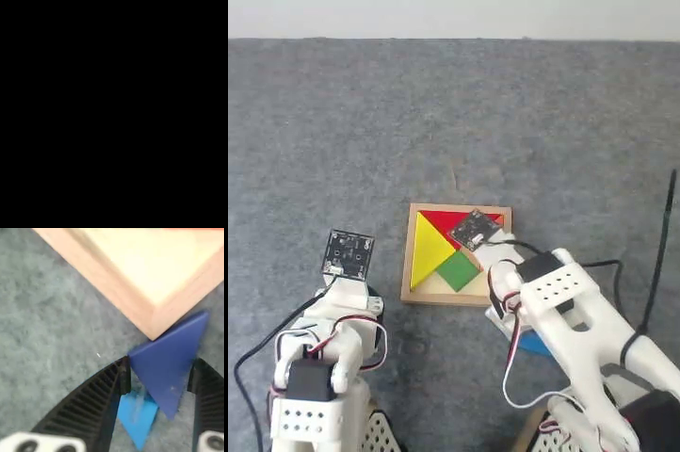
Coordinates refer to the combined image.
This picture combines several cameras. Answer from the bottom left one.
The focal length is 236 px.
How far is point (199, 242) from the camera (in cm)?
10.4
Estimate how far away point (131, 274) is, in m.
0.110
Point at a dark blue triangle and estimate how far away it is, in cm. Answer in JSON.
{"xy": [168, 358], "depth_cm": 12.1}
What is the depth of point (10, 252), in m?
0.108
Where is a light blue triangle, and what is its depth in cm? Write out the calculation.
Pixel: (136, 415)
Edges: (124, 428), (157, 407)
Span in the image = sqrt((157 - 124)^2 + (428 - 407)^2) = 39 px
True span ≈ 2.3 cm
Depth = focal length * true span / span in the image = 236 * 2.3 / 39 = 13.9 cm
